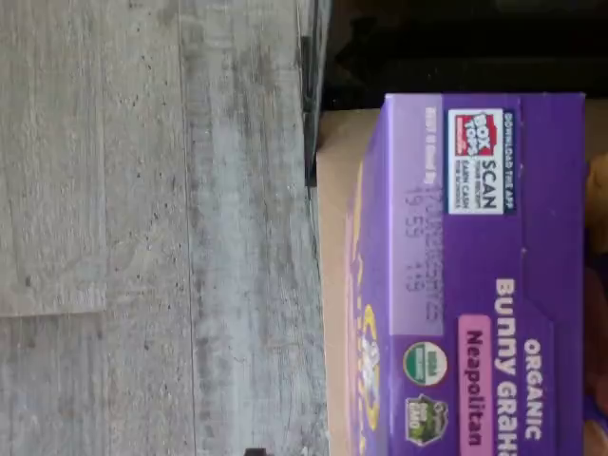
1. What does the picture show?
It shows a purple box of organic bunny grahams on a tan surface beside grey wood-look planks.
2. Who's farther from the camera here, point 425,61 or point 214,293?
point 214,293
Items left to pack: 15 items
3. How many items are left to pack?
There are 15 items left to pack.
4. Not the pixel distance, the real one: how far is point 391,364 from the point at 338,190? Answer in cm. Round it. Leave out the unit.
21
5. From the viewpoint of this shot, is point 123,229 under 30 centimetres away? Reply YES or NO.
NO
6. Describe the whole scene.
A purple box of organic Neapolitan bunny grahams sits on a tan surface at the right, turned so its text runs sideways. To the left is a grey, wood-look plank surface, with a dark area at the top right. Part of something orange-brown shows at the right edge.
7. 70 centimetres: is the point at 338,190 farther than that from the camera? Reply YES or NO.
NO
